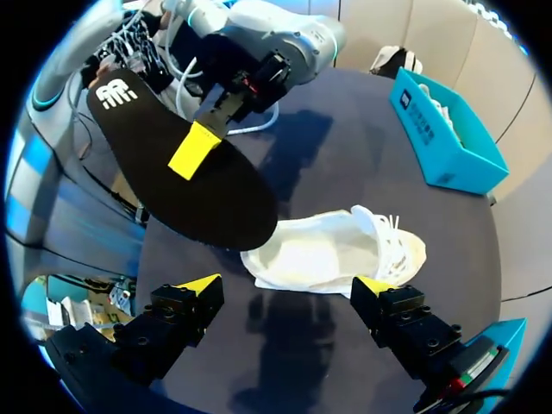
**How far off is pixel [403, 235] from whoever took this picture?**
0.223 m

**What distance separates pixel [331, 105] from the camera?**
0.450 m

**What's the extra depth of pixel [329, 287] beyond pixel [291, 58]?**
0.075 m

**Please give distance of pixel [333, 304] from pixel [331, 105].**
0.498 m

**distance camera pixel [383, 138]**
0.394 m

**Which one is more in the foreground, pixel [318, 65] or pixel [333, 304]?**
pixel [318, 65]

